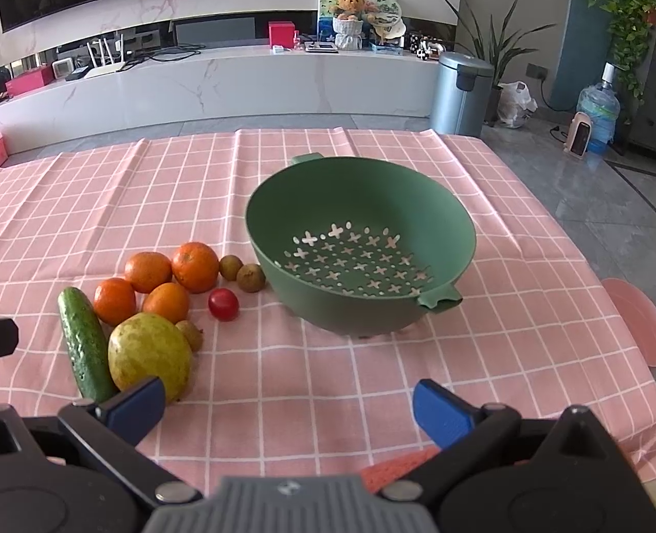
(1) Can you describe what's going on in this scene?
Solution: A table covered with a pink cloth holds a cluster of fruit and vegetables beside an empty green colander, with dark gripper parts and blue pads in the foreground. Behind the table is a room with a grey tiled floor, a long pale marbled ledge holding assorted items, a bin and some plants.
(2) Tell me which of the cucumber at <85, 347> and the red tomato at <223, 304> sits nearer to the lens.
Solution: cucumber
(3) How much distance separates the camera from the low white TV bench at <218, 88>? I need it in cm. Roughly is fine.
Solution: 160
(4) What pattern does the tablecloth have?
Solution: A grid of white lines on pink
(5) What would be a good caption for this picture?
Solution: Fresh produce waits beside an empty colander on a table in front of a robot's grippers.
